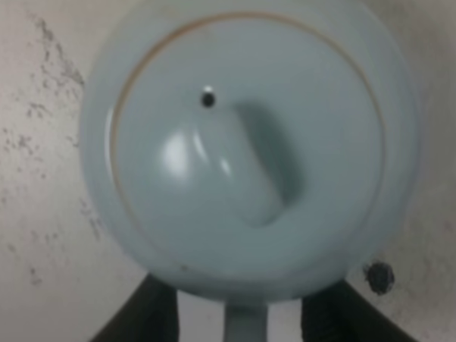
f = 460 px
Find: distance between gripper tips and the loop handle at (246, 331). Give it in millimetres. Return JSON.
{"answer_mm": 20}

